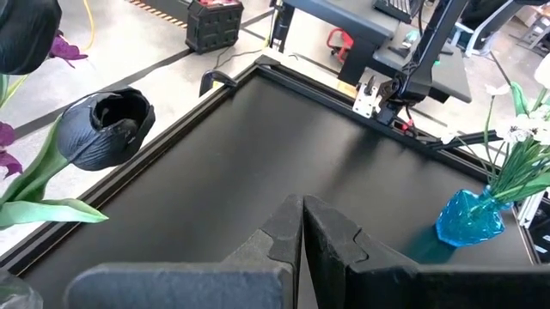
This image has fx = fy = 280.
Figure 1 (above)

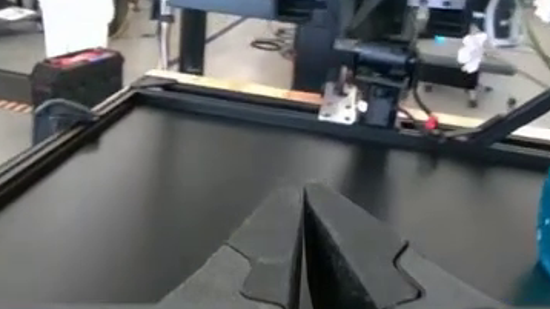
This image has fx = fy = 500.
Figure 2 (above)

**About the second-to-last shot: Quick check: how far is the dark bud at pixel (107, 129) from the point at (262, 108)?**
roughly 0.547 metres

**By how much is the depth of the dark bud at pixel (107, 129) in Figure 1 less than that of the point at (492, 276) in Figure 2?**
0.344 metres

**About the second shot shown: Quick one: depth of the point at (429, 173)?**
roughly 0.635 metres

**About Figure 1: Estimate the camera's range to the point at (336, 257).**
roughly 0.064 metres

